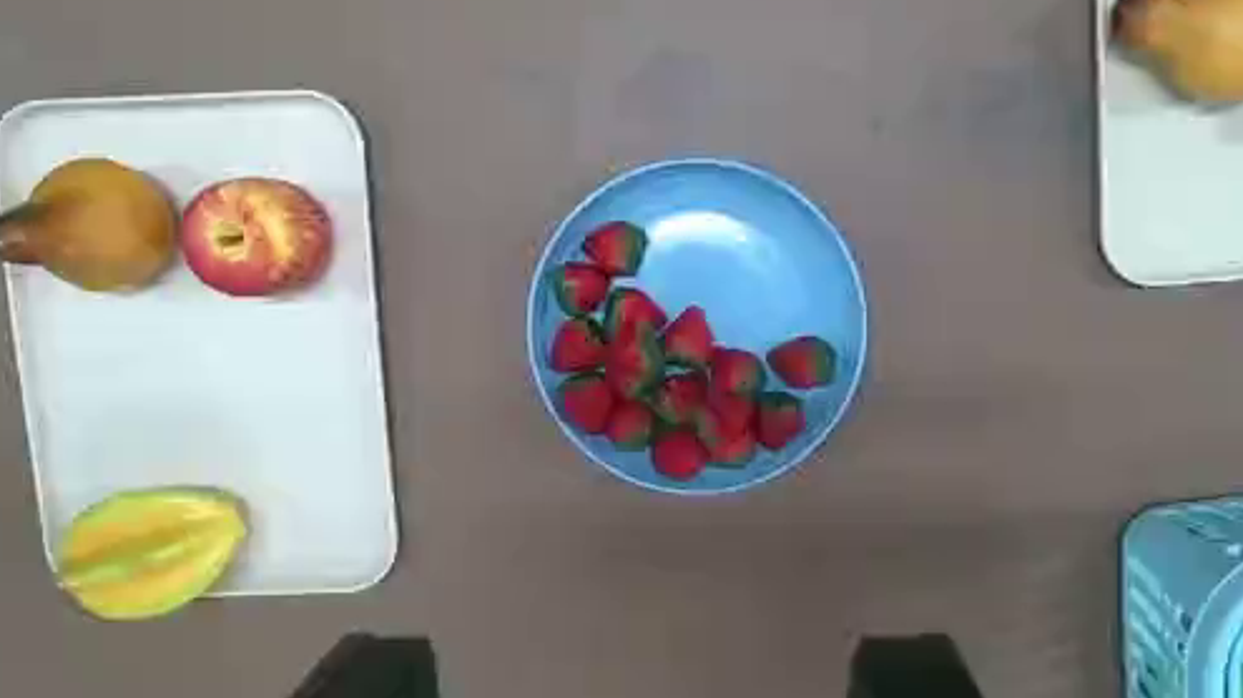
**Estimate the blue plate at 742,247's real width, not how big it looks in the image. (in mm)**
196 mm wide.

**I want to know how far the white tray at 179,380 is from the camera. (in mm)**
The white tray at 179,380 sits about 592 mm away.

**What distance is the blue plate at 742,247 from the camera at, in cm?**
I'd say 57.7 cm.

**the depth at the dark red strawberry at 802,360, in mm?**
566 mm or so.

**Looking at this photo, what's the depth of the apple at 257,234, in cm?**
Close to 53.3 cm.

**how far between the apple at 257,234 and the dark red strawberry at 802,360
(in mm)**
About 312 mm.

